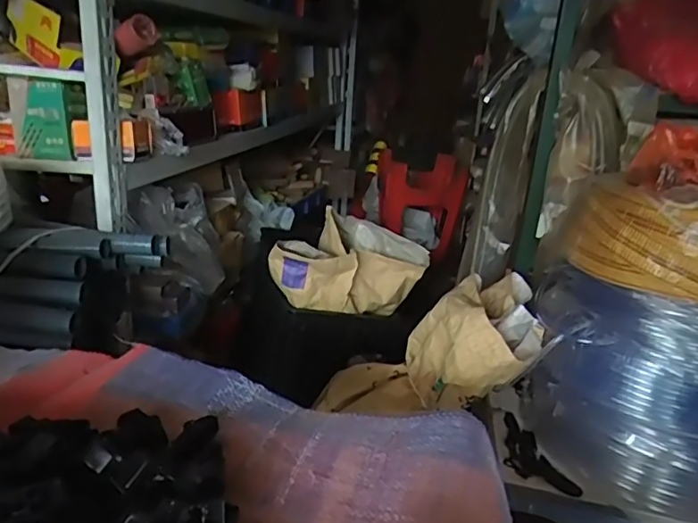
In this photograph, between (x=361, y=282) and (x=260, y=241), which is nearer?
(x=361, y=282)

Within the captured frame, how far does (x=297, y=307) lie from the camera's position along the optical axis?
3.786 ft

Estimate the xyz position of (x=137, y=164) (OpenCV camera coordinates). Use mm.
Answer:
(-382, -175, 1020)

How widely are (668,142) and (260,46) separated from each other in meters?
1.07

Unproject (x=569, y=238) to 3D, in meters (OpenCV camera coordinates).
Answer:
(0.317, -0.033, 0.809)

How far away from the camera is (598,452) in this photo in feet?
2.57

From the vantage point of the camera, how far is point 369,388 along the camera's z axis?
95.5cm

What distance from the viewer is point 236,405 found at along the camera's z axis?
51.6 cm

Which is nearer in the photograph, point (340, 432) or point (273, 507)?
point (273, 507)

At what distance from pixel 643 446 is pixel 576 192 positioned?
417mm

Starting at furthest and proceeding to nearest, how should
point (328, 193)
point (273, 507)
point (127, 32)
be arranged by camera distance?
point (328, 193) → point (127, 32) → point (273, 507)

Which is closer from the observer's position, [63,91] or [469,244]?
[63,91]

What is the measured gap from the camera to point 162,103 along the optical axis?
42.97 inches

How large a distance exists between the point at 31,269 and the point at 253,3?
92.4cm

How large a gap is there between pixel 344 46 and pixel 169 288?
1423 mm

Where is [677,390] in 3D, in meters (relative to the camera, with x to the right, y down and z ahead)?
(0.427, 0.168, 0.734)

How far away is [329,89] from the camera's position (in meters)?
2.24

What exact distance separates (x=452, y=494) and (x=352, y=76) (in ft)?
7.05

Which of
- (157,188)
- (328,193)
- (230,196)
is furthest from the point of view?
(328,193)

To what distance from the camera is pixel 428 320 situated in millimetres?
918

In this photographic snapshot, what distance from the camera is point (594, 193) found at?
2.596 feet

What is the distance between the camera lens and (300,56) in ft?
6.06

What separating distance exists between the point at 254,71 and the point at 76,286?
869mm
